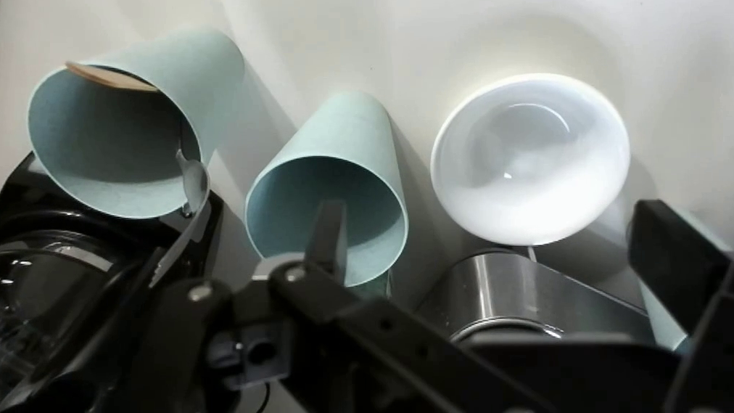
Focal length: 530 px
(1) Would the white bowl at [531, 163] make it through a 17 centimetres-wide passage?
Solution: yep
